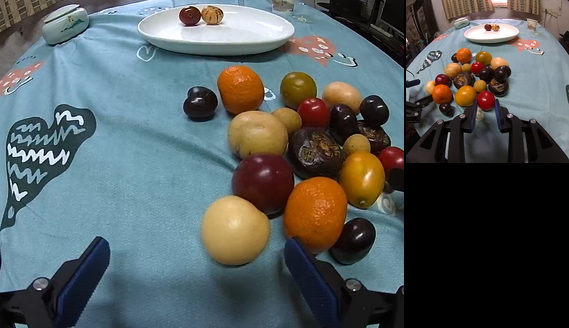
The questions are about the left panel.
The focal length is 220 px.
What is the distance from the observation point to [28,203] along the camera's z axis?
149 millimetres

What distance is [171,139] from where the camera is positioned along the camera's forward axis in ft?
0.595

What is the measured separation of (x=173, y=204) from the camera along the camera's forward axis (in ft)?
0.483

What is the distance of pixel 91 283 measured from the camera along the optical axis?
0.080 metres

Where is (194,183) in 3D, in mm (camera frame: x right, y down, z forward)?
(-5, 14, 157)

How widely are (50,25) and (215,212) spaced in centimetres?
61.7

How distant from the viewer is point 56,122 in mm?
207

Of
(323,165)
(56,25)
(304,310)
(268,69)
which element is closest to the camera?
(304,310)

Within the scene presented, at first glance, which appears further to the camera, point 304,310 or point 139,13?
point 139,13

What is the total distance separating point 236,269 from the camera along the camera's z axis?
11.8 centimetres

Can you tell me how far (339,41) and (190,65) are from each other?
329 mm

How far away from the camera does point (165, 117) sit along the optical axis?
0.203 m

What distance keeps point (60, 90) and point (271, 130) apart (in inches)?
11.04

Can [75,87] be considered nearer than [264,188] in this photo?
No

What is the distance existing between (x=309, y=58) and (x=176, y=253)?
12.62 inches

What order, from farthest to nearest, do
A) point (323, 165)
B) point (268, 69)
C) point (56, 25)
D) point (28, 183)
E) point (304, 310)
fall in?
point (56, 25)
point (268, 69)
point (28, 183)
point (323, 165)
point (304, 310)

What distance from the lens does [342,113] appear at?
0.165 metres

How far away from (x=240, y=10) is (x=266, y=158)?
40.5cm

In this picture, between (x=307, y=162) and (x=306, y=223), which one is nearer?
(x=306, y=223)

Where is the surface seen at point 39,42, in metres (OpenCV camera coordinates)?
(-0.497, -0.387, 0.470)

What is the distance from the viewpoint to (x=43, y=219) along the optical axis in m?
0.141

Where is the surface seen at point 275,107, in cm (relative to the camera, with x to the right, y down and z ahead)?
(7.4, -5.7, 21.0)

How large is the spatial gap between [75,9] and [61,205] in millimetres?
559
